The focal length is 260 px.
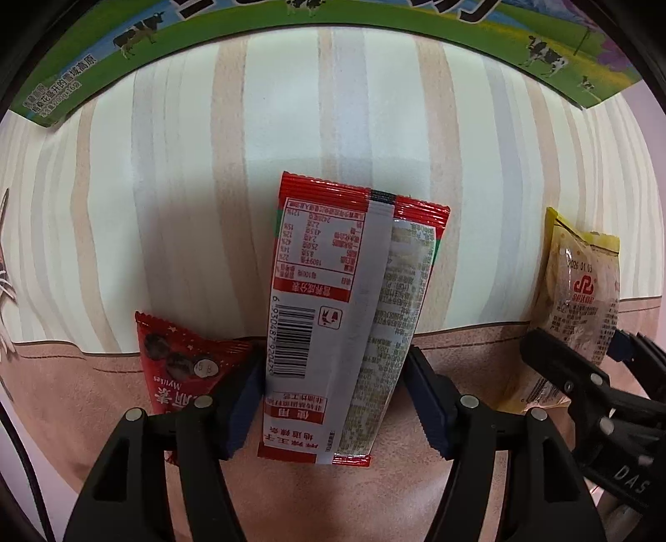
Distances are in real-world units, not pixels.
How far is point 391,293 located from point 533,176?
101 millimetres

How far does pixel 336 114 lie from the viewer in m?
0.084

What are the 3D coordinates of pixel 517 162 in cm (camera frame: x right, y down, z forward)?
(9.0, -5.9, 8.9)

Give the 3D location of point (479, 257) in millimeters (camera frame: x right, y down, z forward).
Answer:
(67, -12, 102)

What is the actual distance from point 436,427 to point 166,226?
0.129 meters

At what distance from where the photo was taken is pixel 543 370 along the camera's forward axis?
0.092 m

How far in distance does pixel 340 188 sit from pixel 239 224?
4.4 cm

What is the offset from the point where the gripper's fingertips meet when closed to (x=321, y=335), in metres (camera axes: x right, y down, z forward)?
(-0.004, -0.017, -0.042)

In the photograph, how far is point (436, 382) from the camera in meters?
0.080

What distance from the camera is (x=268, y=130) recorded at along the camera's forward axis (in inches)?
3.31

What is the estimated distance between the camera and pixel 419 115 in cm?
8.5

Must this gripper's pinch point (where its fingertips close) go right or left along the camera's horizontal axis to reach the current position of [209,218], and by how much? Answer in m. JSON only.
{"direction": "left", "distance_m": 0.050}

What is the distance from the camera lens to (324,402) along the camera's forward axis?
95 millimetres

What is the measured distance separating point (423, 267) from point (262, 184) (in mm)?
67

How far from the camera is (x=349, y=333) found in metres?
0.088

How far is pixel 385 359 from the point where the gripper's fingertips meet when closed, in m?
0.046

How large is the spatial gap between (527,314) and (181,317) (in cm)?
18.3

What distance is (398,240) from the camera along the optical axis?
8.0 centimetres

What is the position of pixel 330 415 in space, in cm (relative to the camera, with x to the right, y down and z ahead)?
(-0.1, 5.5, 9.7)

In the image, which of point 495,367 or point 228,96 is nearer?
point 228,96

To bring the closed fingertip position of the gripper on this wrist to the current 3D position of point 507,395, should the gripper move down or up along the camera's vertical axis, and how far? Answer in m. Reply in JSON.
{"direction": "down", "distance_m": 0.037}

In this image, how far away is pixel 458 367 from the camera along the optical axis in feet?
0.400

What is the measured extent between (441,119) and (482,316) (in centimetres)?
9.5

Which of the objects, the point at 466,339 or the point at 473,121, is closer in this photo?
the point at 473,121
